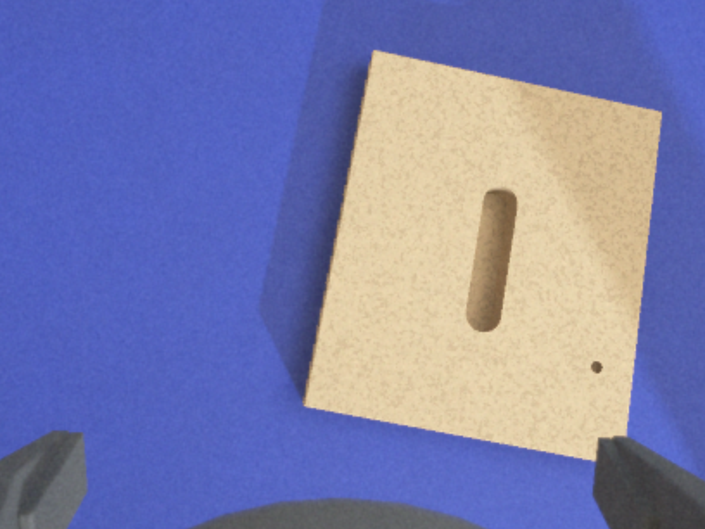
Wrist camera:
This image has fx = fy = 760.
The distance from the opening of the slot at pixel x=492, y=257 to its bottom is 1.4 centimeters.
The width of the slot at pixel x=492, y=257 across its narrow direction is 1.3 centimeters.
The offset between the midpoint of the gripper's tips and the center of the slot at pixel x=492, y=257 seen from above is 8.0 centimeters.
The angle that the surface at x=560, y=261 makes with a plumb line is 90 deg.
